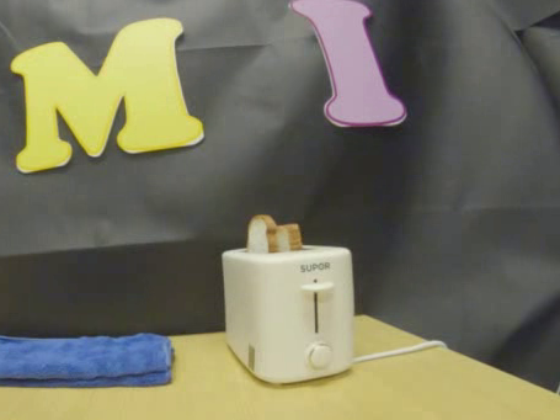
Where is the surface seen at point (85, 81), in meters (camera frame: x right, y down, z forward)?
(-0.341, -0.294, 0.651)

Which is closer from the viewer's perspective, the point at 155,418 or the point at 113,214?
the point at 155,418

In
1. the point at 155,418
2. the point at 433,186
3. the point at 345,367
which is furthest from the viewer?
the point at 433,186

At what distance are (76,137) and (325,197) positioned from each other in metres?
0.456

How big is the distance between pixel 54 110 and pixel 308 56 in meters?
0.486

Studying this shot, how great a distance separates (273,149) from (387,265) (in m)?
0.297

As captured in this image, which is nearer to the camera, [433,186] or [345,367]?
[345,367]

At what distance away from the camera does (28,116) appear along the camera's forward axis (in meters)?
0.630

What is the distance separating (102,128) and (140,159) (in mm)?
102

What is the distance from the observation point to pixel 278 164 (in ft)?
2.162

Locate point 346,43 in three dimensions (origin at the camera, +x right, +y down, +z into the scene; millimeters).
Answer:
(150, -345, 669)

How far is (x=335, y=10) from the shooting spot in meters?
0.674

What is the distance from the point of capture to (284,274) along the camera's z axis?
1.373ft

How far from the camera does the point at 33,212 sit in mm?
599

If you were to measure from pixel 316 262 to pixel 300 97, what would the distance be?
1.213 feet

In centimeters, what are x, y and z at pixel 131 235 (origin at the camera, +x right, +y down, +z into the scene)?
(-24.6, 4.7, 61.6)

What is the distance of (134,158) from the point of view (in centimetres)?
64.1

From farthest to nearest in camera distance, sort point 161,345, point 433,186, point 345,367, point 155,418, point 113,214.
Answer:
point 433,186 > point 113,214 > point 161,345 > point 345,367 > point 155,418

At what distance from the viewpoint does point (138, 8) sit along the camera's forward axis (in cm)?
69.3

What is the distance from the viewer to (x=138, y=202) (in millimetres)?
629

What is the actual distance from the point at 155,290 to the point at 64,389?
267 mm

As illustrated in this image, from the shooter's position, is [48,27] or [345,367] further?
[48,27]

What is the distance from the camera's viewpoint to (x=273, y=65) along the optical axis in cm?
67.5
